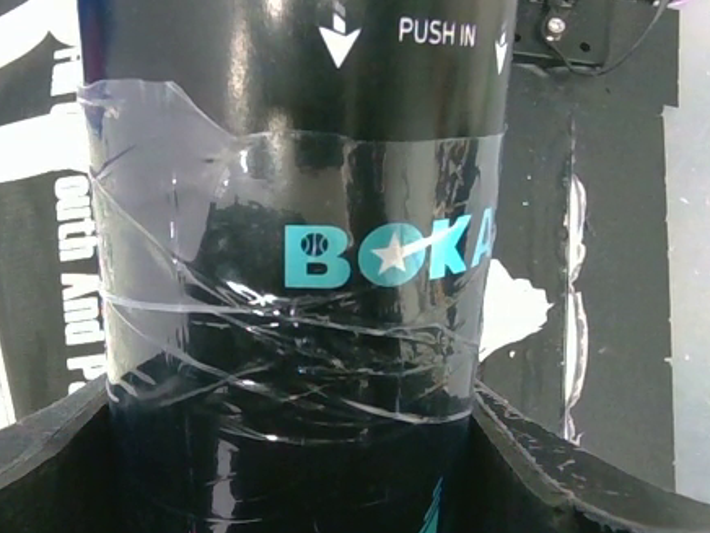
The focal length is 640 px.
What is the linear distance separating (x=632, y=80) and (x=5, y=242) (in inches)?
13.56

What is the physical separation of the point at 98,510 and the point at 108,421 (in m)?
0.015

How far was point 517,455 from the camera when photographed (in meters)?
0.091

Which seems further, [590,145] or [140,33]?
[590,145]

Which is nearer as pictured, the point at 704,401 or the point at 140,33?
the point at 140,33

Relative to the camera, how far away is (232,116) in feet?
0.236

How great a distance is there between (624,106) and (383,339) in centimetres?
33.9

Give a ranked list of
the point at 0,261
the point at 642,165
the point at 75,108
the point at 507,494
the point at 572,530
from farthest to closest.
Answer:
1. the point at 642,165
2. the point at 75,108
3. the point at 0,261
4. the point at 507,494
5. the point at 572,530

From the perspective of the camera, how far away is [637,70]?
1.238 ft

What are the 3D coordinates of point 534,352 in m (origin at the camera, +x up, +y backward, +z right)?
(-0.044, -0.324, 0.090)

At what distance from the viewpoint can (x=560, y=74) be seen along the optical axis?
1.222ft

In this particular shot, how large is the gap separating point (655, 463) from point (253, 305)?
297mm

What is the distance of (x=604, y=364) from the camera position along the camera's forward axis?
32.4 cm

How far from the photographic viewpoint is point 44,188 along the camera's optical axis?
0.959 feet

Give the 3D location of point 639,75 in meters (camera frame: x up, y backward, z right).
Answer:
(0.109, -0.377, 0.162)

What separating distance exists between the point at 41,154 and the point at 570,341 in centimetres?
27.5

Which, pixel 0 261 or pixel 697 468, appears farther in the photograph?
pixel 697 468

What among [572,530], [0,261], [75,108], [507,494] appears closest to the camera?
[572,530]

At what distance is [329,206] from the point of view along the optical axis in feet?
0.244

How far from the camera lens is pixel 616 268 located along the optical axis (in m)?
0.340

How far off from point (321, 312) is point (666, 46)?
15.07 inches

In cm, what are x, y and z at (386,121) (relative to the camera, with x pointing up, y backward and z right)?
(1.6, -7.4, 0.4)

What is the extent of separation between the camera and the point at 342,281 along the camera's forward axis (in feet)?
0.253
